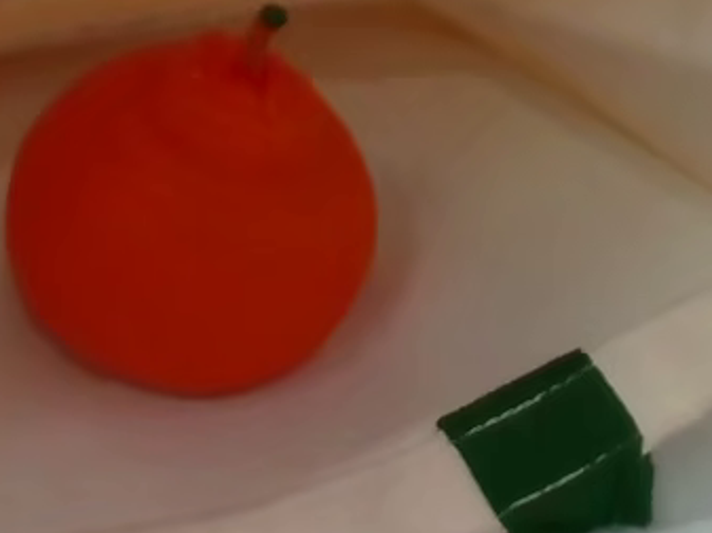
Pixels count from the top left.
How much jaw opening does the orange require (cm)? Round it. Say it as you would aloud. eight centimetres
